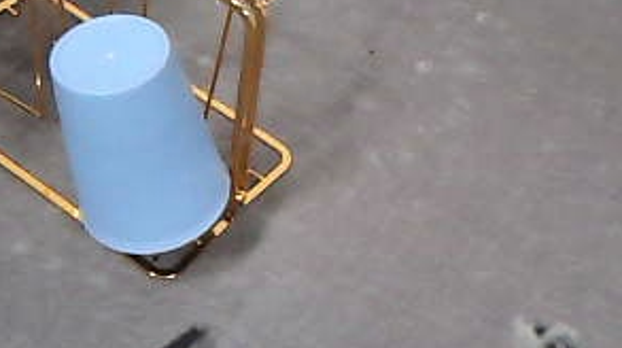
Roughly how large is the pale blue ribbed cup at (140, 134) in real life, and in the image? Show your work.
True span: about 12.3 cm
Opposite edges: (111, 16), (169, 251)
Span in the image = sqrt((169 - 111)^2 + (251 - 16)^2) = 242 px
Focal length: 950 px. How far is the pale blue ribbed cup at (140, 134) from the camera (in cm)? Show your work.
Depth = focal length * true span / span in the image = 950 * 12.3 / 242 = 48.3 cm
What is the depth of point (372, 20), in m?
0.714
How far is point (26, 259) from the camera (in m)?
0.527
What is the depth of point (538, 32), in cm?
74.7
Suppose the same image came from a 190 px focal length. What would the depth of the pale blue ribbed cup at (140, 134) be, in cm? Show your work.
Depth = focal length * true span / span in the image = 190 * 12.3 / 242 = 9.7 cm
